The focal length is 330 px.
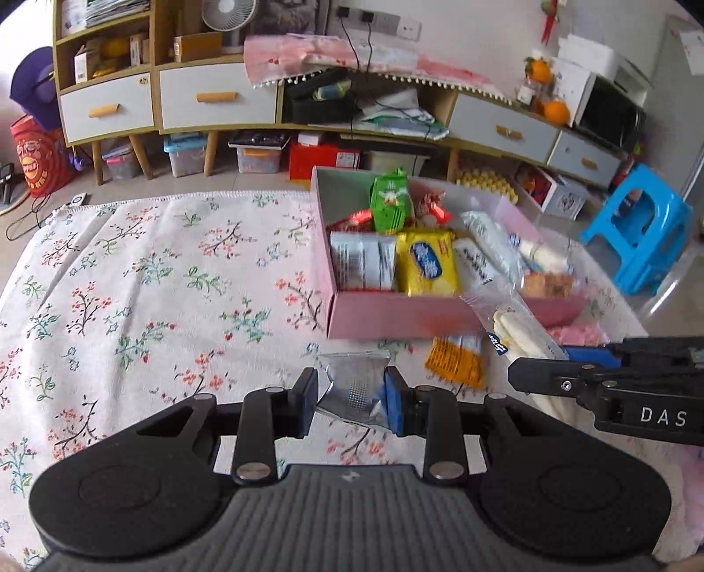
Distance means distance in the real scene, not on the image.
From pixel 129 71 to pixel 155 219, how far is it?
799mm

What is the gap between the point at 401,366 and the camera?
0.783ft

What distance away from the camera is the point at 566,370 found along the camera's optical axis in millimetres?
122

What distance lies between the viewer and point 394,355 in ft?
0.801

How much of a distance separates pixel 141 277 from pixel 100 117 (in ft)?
3.055

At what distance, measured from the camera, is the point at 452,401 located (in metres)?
0.094

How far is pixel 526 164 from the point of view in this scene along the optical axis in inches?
50.39

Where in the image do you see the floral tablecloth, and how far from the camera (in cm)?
(145, 282), 24.5 cm

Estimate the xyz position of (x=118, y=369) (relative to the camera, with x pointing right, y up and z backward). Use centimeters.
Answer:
(-16.7, -5.1, -19.1)

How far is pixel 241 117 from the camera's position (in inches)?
32.70

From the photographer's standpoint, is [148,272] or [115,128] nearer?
[148,272]

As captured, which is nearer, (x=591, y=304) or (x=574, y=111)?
(x=591, y=304)

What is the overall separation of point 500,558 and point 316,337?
8.40 inches

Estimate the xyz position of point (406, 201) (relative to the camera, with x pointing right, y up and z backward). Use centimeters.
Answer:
(5.2, 8.8, -28.3)

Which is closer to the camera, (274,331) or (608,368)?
(608,368)

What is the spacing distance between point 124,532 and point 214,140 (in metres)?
1.086

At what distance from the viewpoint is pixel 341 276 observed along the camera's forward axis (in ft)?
0.767

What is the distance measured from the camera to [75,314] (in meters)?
0.209
